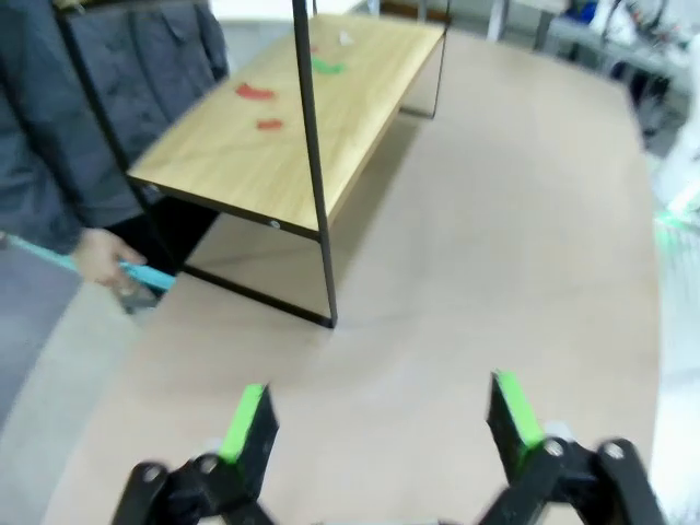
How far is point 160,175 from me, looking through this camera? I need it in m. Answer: 0.316 metres
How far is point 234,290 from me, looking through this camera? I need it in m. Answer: 0.435 metres
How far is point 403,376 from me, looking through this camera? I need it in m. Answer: 0.382 metres
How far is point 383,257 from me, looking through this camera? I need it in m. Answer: 0.459 metres
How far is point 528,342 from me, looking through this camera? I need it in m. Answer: 0.398 metres
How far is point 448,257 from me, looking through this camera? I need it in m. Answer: 0.460 metres
